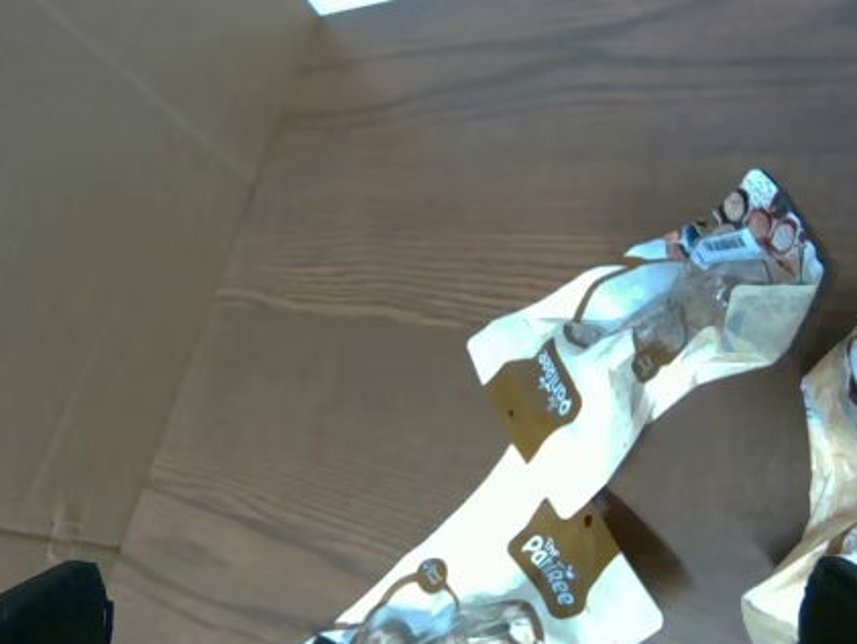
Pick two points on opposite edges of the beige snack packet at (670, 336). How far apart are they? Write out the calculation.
Actual size ≈ 20.7 cm
Endpoints: (510, 431), (816, 252)
Apparent size = sqrt((816 - 510)^2 + (431 - 252)^2) = 355 px
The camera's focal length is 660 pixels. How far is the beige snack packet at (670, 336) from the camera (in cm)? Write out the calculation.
Distance = focal length * actual size / apparent size = 660 * 20.7 / 355 = 38.5 cm
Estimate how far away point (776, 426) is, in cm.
38.0
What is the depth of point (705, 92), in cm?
47.8
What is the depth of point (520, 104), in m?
0.558
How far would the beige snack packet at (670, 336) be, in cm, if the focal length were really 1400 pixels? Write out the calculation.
Distance = focal length * actual size / apparent size = 1400 * 20.7 / 355 = 81.6 cm
